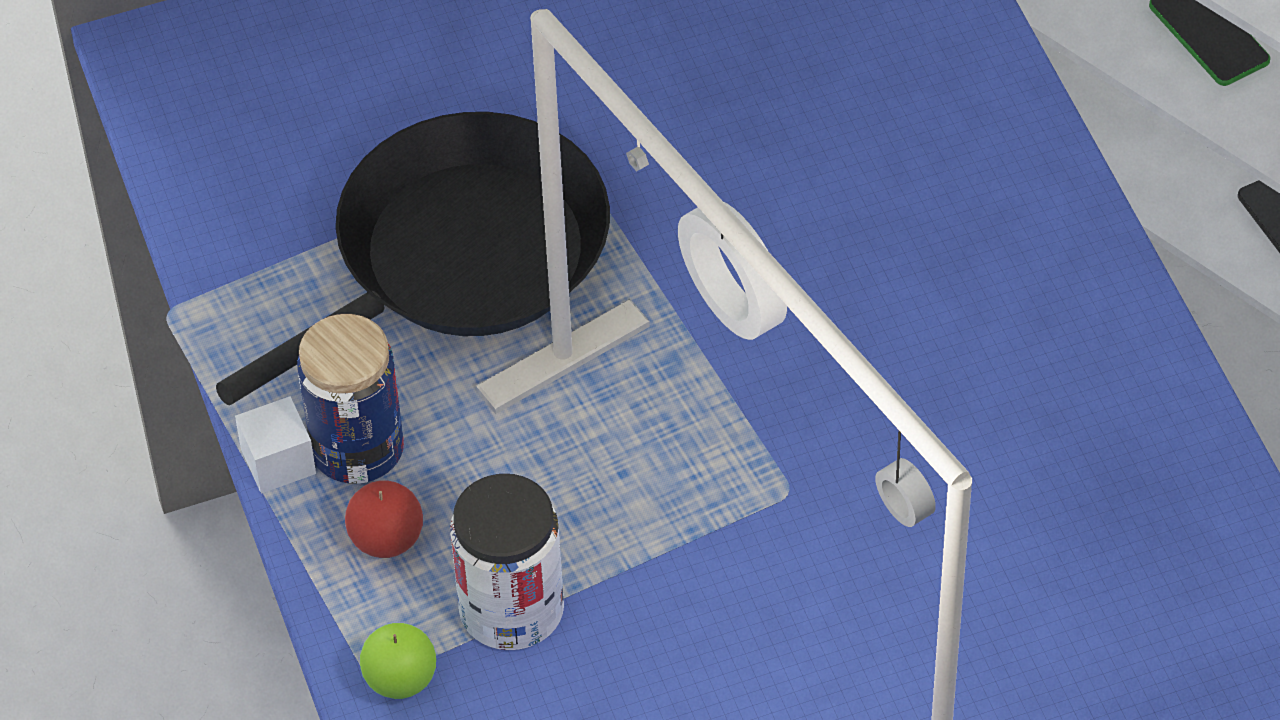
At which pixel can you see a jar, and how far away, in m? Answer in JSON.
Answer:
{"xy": [350, 398], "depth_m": 3.232}

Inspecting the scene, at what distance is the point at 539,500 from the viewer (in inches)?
124.01

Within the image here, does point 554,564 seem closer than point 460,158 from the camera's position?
Yes

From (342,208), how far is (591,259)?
225mm

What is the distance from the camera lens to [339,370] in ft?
10.585

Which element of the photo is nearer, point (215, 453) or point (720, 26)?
point (720, 26)

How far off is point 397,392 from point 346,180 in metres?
0.310

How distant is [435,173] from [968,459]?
1.829 feet

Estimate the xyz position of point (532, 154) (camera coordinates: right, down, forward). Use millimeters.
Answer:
(-96, -183, 3516)

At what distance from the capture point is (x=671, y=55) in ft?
11.838

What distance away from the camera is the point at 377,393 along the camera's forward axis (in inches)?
127.61

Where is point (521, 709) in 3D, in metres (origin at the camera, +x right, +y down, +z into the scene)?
(-0.096, 0.283, 3.202)

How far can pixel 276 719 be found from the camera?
13.560ft

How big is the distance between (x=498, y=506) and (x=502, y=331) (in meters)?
0.305

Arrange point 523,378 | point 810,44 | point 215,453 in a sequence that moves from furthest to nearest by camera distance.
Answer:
point 215,453, point 810,44, point 523,378

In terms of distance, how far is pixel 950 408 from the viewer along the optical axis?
11.051 ft

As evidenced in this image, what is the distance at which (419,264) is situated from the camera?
3.467 m

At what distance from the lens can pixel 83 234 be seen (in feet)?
14.829
